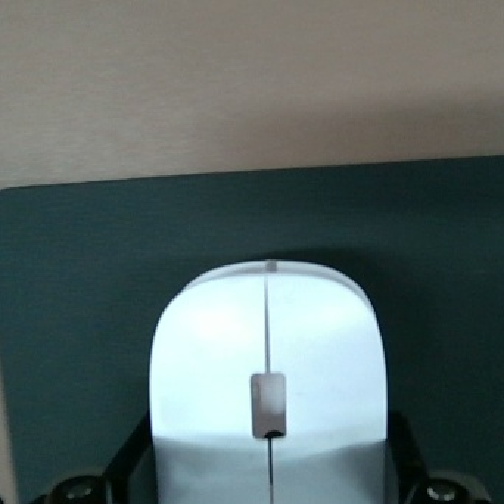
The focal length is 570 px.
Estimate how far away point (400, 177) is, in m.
0.164
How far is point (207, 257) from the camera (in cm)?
16.7
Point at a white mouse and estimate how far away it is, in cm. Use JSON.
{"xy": [268, 360], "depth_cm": 14.0}
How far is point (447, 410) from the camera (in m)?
0.172
